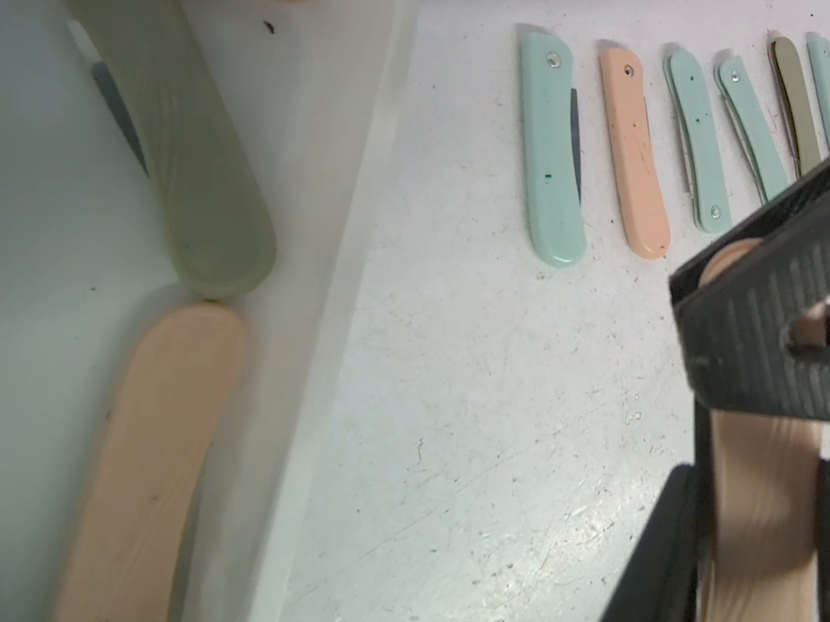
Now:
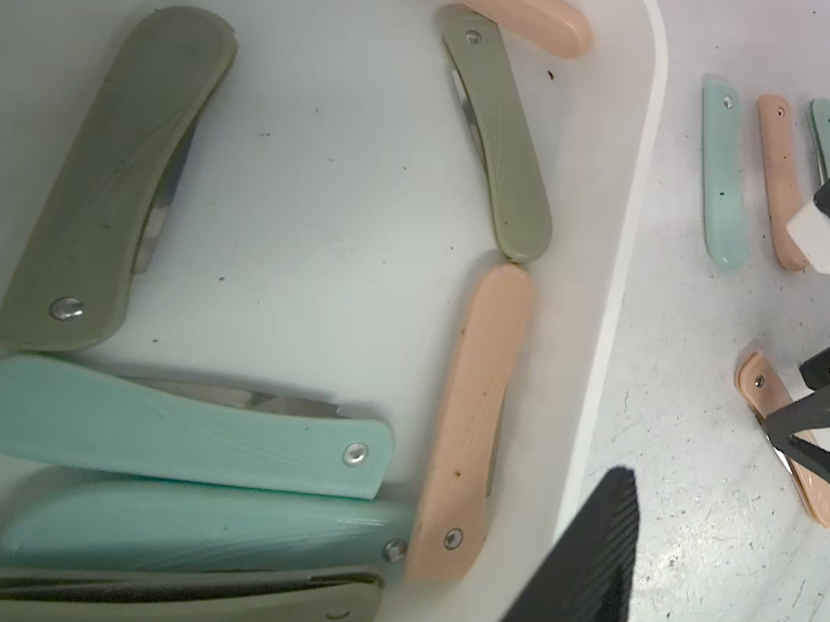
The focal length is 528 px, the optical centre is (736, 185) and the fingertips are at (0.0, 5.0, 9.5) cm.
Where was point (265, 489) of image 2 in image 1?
out of view
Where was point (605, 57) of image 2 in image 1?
out of view
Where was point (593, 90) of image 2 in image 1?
[328, 45]
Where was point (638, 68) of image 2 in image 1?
[374, 8]
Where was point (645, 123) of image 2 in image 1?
[380, 86]
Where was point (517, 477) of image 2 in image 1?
[214, 604]
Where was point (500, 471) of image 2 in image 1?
[194, 597]
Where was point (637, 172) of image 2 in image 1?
[366, 157]
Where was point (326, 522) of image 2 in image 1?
out of view
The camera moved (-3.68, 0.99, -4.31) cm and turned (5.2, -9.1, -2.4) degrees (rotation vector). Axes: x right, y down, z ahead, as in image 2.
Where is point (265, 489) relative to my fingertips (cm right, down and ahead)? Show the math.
Same point in image 1: out of view, so can't triangulate
Estimated depth: about 15.6 cm
Right of the camera: about -14.0 cm
Down from the camera: about 8.4 cm
From the fingertips = (right, down, depth) - fingertips = (-14.0, 8.4, 15.6) - (0.0, 5.0, 9.5) = (-14.0, 3.4, 6.1) cm
Is that point where the fingertips would close? no
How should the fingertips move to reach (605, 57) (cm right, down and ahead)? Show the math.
Same point in image 1: out of view, so can't triangulate
Estimated depth: about 22.9 cm
Right of the camera: about -5.7 cm
Down from the camera: about -5.2 cm
From the fingertips = (right, down, depth) - fingertips = (-5.7, -5.2, 22.9) - (0.0, 5.0, 9.5) = (-5.7, -10.2, 13.4) cm
Is that point where the fingertips would close? no
